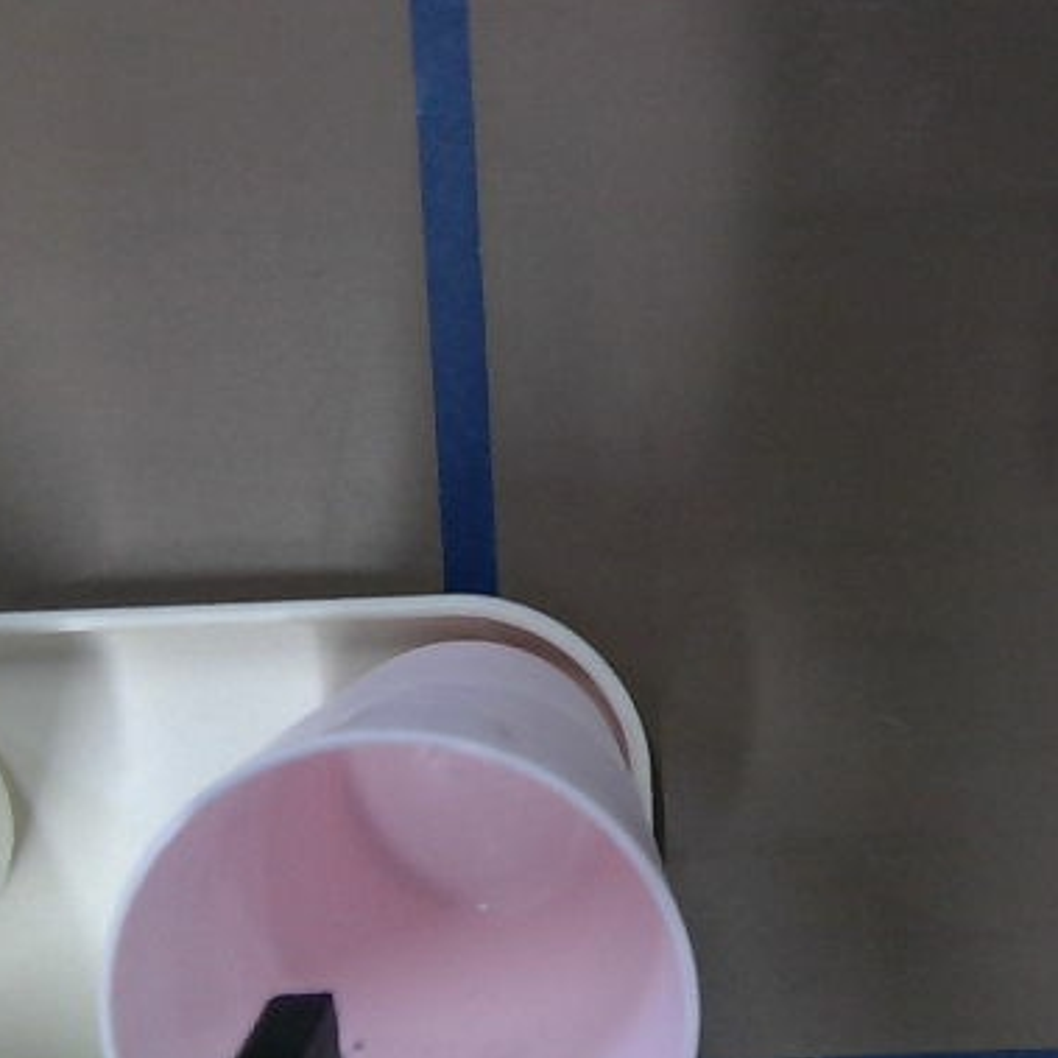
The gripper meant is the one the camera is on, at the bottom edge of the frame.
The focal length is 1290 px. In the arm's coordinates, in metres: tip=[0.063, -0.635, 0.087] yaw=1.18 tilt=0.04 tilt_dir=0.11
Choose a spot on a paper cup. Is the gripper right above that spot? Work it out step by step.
Paper cup: pixel (436, 855)
Going straight down, the gripper lands at: (704, 780)
Offset right in the image: about -0.052 m
Offset up in the image: about -0.013 m
Image right, in the arm's axes = (cos(yaw), sin(yaw)) = (cos(1.18), sin(1.18)) = (0.381, 0.925)
Image up, in the arm's axes = (-sin(yaw), cos(yaw)) = (-0.925, 0.381)
Move = offset right * image right + offset up * image up = -0.052 * (0.381, 0.925) + (-0.013) * (-0.925, 0.381) = (-0.008, -0.053) m
New position = tip + move = (0.063, -0.635) + (-0.008, -0.053) = (0.055, -0.688) m
Distance to move = sqrt((-0.008)^2 + (-0.053)^2) = 0.054 m
Lined up (within 0.02 m)? 0.054 >= 0.02, so no
